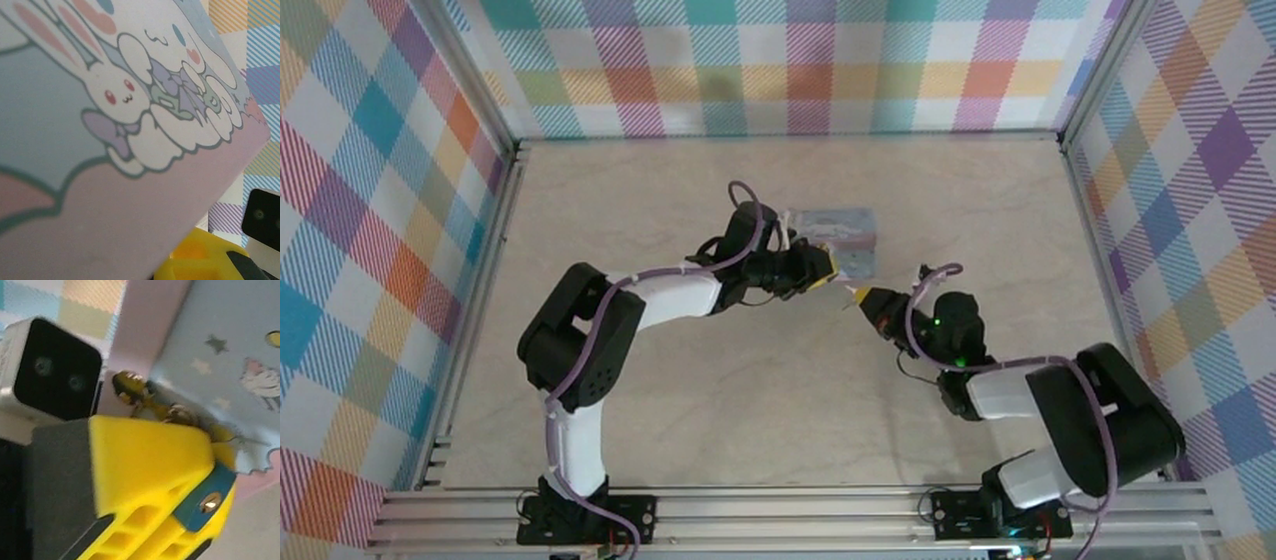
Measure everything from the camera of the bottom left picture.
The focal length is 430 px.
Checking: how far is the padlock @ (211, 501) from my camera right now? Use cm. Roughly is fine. About 14cm.
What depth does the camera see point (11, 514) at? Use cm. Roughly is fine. About 17cm.
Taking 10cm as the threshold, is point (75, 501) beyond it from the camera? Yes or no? Yes.
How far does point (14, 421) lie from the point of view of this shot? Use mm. About 199mm.
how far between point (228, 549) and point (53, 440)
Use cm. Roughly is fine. About 21cm.
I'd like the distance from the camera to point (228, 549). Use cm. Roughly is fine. About 32cm.
